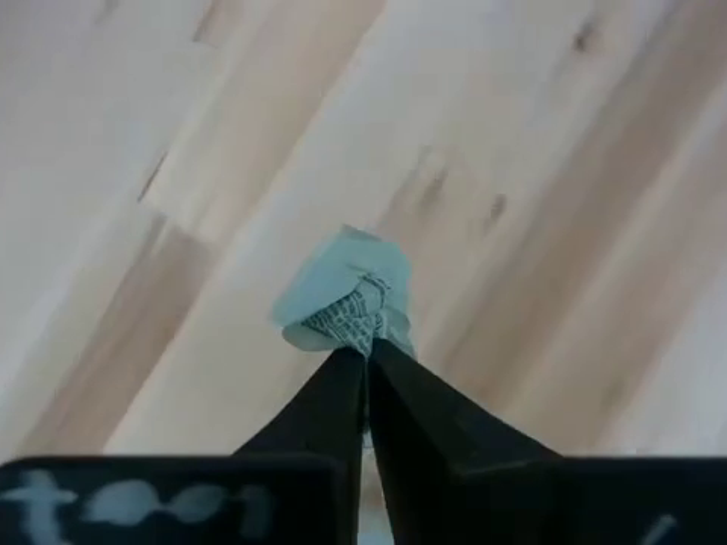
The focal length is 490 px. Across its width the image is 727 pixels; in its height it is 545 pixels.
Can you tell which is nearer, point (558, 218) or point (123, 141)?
point (123, 141)

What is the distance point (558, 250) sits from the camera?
204mm

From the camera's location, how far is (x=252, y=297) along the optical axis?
18.8 centimetres

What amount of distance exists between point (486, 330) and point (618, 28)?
130mm

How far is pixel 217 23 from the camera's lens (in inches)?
7.07

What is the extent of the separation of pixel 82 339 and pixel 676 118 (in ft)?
0.824

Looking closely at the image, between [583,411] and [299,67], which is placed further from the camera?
[583,411]

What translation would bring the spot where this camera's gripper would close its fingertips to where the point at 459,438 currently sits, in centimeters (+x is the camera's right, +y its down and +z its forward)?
(1.1, 0.1, -4.6)

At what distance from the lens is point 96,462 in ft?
0.107

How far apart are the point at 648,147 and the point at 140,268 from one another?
8.17 inches

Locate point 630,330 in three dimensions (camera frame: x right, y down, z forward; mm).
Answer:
(110, 24, 211)

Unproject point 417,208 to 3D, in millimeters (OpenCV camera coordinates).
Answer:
(21, -25, 195)

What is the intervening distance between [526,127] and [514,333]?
8.2 centimetres

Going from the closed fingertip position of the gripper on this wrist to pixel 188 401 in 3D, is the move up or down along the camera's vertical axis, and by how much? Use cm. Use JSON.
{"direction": "down", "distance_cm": 3.0}

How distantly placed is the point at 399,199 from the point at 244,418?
4.16 inches

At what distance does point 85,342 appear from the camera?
179 mm

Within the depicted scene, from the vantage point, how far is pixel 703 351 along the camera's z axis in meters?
0.216

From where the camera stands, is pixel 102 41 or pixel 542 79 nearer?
pixel 102 41

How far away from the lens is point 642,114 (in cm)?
20.5

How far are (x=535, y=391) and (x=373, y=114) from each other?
0.425ft

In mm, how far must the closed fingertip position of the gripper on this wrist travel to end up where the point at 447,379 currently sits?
100

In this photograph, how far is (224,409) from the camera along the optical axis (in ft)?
0.619

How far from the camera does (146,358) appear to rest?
183 mm

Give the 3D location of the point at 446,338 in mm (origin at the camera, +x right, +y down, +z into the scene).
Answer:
(33, 26, 200)

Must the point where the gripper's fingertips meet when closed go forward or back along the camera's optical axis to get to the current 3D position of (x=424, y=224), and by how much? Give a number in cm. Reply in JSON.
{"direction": "forward", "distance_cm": 8.6}
